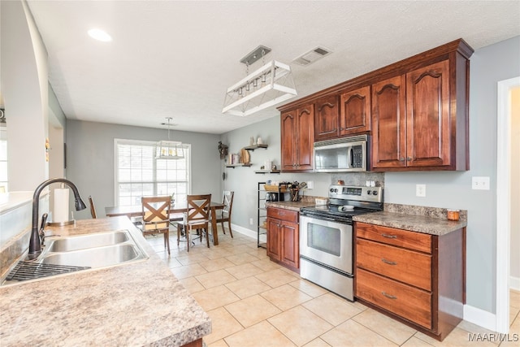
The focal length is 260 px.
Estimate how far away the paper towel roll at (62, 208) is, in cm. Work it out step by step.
Edges: (61, 188), (60, 223)
Actual span: about 29.2 cm
Span in the image = sqrt((61 - 60)^2 + (223 - 188)^2) = 35 px
Distance from the camera = focal length * actual span / span in the image = 260 * 29.2 / 35 = 216.9 cm
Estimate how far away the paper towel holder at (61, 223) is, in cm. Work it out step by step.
Edges: (46, 225), (75, 222)
Actual span: about 24.3 cm
Span in the image = sqrt((75 - 46)^2 + (225 - 222)^2) = 29 px
Distance from the camera = focal length * actual span / span in the image = 260 * 24.3 / 29 = 217.9 cm
